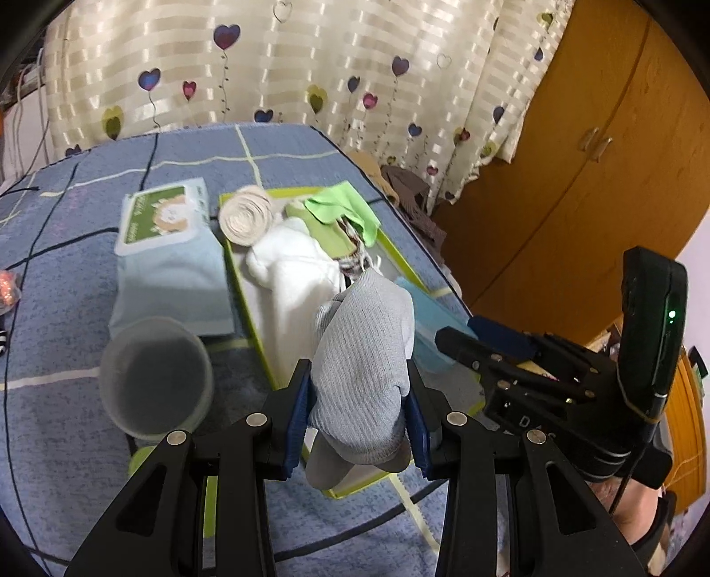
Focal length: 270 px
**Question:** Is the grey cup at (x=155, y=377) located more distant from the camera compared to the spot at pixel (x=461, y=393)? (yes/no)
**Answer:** No.

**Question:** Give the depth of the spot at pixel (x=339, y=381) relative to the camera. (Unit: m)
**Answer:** 0.100 m.

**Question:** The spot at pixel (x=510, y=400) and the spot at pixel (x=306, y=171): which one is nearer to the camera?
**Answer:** The spot at pixel (x=510, y=400).

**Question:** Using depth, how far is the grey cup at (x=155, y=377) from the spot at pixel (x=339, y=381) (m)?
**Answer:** 0.101 m.

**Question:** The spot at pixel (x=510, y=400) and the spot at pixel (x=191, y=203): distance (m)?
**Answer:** 0.243 m.

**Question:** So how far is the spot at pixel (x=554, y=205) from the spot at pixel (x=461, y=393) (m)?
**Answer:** 0.807 m.

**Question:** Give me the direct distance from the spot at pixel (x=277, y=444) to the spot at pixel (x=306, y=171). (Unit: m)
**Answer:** 0.389 m.

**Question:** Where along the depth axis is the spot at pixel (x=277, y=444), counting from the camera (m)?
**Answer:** 0.069 m.

